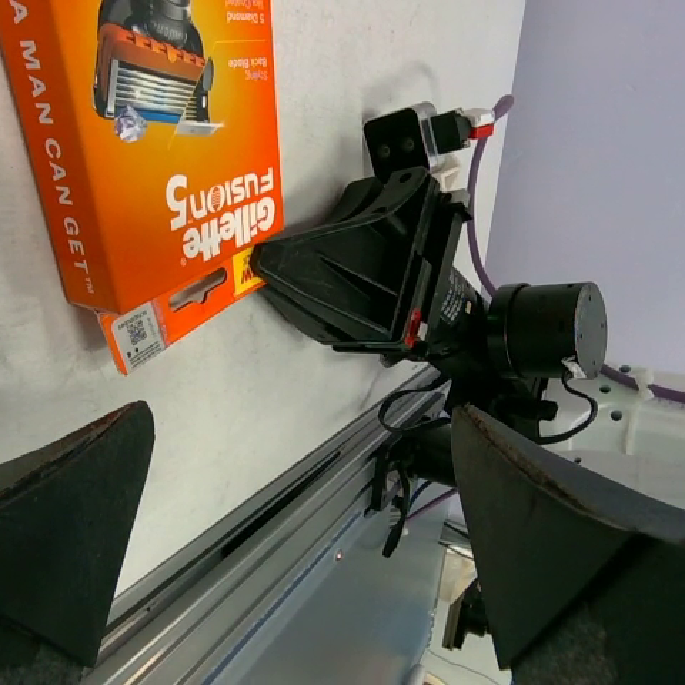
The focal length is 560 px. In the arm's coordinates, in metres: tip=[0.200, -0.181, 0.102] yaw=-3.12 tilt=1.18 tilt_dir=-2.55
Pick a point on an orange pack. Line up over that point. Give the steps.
Orange pack: at (146, 96)
Where the gripper would land: (64, 354)
Offset right in the picture ~ 0.022 m
Offset up in the picture ~ 0.080 m
Picture right, in the arm's axes = (cos(yaw), sin(yaw)) = (cos(-3.12), sin(-3.12)) = (-1.000, -0.022)
Picture up, in the arm's axes = (-sin(yaw), cos(yaw)) = (0.022, -1.000)
Move = offset right * picture right + offset up * picture up = 0.022 * (-1.000, -0.022) + 0.080 * (0.022, -1.000) = (-0.020, -0.080) m
Target = tip + move = (0.200, -0.181) + (-0.020, -0.080) = (0.180, -0.261) m
Length of the move = sqrt((-0.020)**2 + (-0.080)**2) = 0.082 m
Lined up before the move (within 0.02 m)? 0.082 >= 0.02, so no
